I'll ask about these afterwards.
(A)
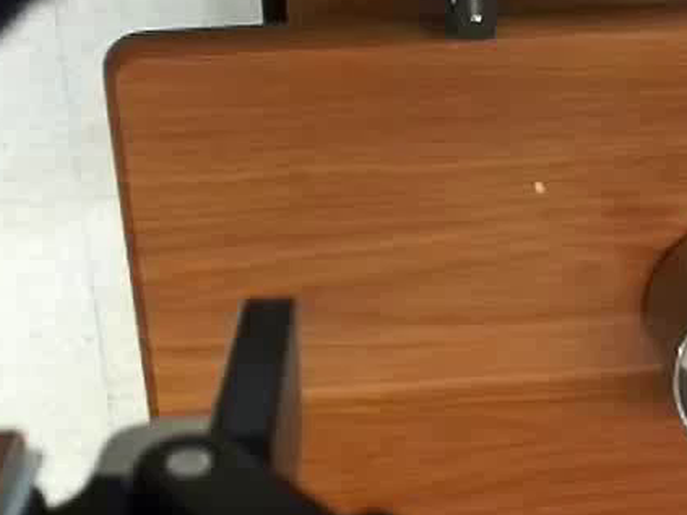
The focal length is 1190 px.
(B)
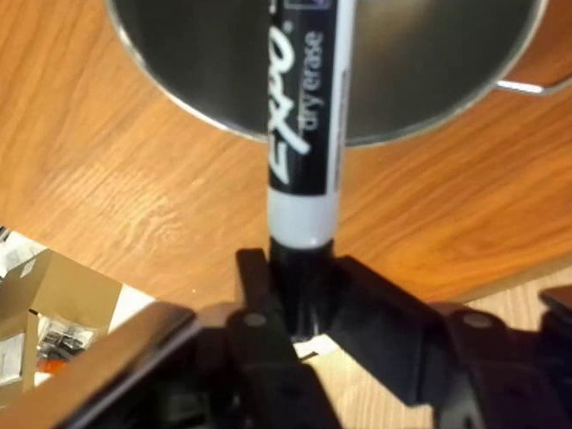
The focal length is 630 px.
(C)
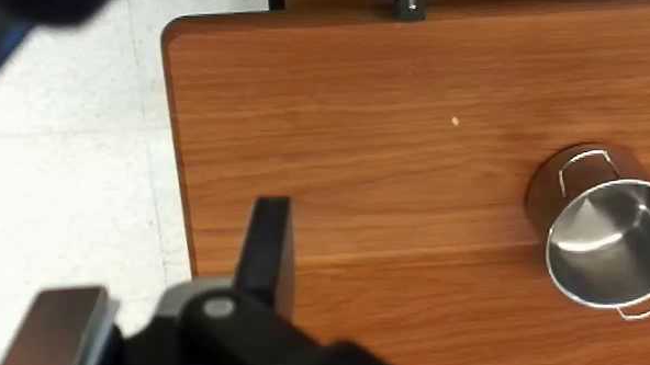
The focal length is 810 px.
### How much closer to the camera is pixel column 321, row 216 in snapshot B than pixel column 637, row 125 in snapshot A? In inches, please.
15.5 inches

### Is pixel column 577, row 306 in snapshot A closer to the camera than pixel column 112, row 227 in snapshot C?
Yep

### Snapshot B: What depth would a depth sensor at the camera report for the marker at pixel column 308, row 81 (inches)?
5.1 inches

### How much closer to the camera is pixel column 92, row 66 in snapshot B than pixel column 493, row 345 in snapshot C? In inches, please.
14.6 inches

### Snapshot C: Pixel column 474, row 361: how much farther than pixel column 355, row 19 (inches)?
4.9 inches

